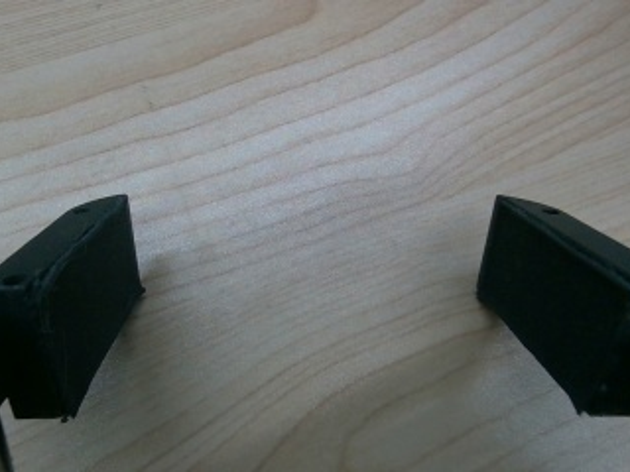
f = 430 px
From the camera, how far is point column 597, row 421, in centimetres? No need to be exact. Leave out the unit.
10
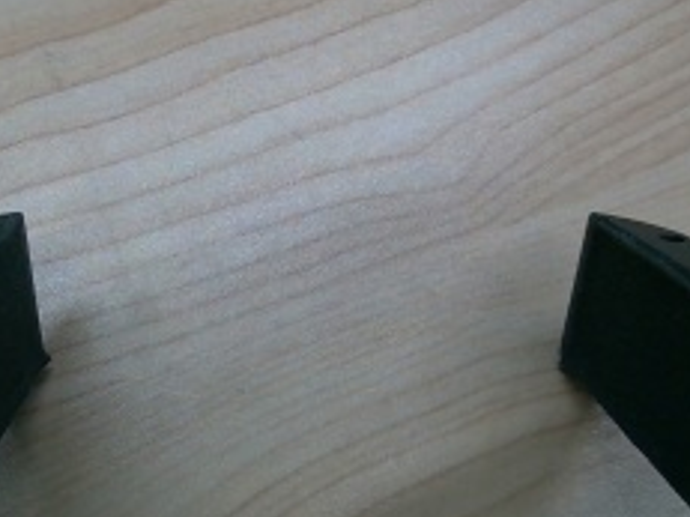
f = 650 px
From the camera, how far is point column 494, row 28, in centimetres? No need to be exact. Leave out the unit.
14
